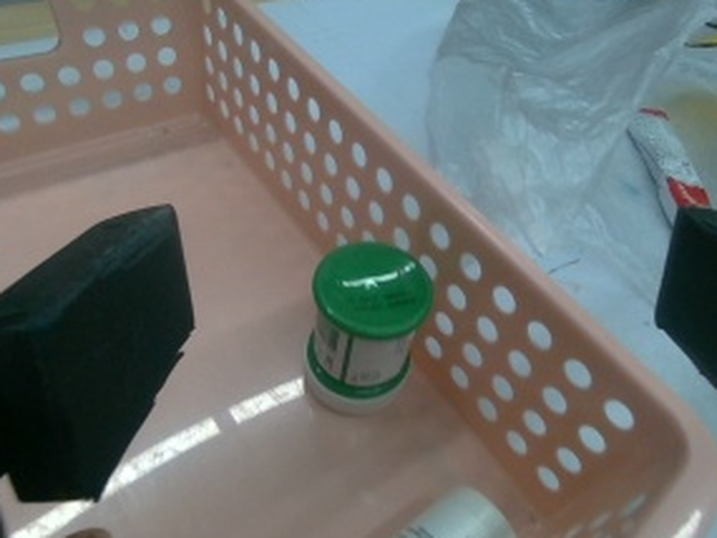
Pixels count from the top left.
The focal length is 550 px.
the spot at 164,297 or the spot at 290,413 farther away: the spot at 290,413
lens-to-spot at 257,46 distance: 9.2 inches
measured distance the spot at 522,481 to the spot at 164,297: 6.0 inches
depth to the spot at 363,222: 8.3 inches
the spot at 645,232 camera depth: 11.3 inches
